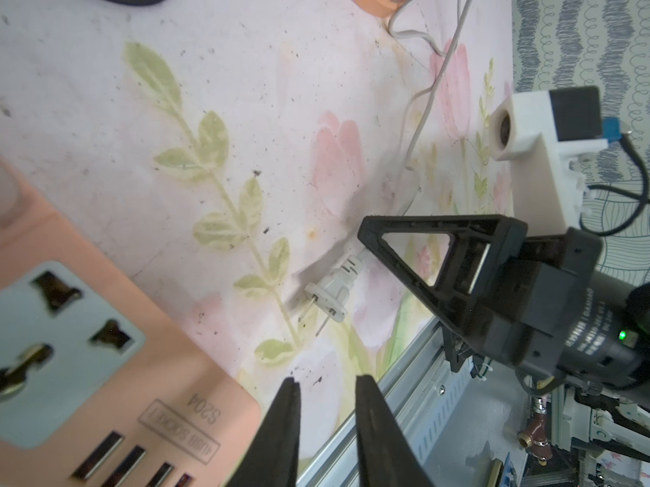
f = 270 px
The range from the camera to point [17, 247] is 2.6 inches.
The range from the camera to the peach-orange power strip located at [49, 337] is 2.9 inches.
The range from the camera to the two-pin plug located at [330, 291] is 6.8 inches.
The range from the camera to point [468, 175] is 13.4 inches.
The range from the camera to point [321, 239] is 7.0 inches.
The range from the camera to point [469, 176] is 13.4 inches.
